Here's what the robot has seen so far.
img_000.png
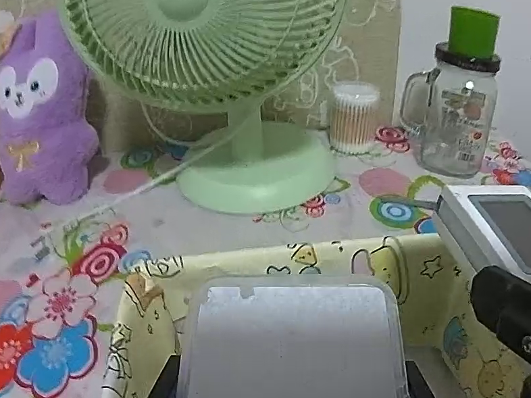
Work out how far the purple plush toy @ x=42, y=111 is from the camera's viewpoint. About 36.1 cm.
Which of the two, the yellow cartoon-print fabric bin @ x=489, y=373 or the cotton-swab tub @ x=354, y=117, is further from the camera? The cotton-swab tub.
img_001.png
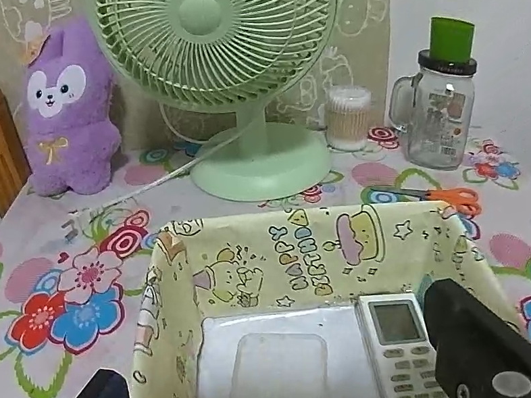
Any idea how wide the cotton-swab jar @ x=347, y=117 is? About 5.7 cm.
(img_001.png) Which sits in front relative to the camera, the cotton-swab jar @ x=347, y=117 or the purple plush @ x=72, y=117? The purple plush.
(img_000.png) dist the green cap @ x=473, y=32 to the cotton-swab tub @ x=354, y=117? About 16.6 cm.
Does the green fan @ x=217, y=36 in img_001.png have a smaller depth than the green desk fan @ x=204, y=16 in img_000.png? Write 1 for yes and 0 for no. 0
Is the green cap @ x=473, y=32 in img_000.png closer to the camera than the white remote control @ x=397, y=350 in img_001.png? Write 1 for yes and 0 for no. 0
